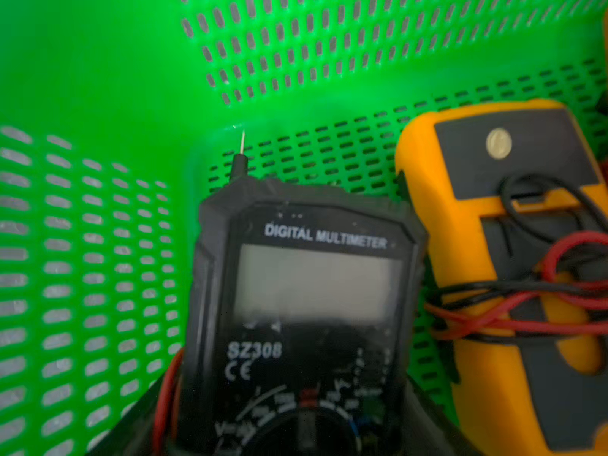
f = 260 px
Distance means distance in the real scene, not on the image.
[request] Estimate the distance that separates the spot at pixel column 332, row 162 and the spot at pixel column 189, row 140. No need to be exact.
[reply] 4 in
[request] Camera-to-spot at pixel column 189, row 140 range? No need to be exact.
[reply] 7 in
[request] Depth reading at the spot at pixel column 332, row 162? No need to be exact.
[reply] 7 in
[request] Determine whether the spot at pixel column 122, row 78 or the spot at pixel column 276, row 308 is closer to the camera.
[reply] the spot at pixel column 276, row 308
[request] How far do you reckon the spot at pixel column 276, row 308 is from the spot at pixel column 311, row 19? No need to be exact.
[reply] 6 in
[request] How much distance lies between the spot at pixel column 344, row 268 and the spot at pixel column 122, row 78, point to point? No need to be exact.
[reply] 6 in
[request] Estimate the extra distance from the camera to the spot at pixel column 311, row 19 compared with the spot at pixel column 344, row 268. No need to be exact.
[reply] 3 in
